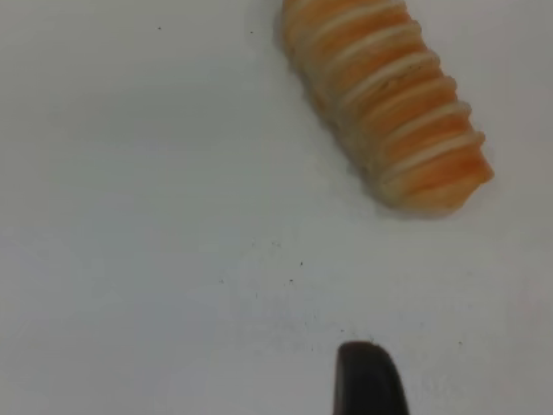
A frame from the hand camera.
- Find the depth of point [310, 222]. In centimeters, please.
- 42.2 cm
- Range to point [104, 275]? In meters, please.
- 0.399 m
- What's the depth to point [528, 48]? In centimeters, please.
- 46.8 cm
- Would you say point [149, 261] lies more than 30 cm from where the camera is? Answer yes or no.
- yes
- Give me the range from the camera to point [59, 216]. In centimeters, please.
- 40.5 cm
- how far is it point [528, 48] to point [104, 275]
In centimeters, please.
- 26.6 cm
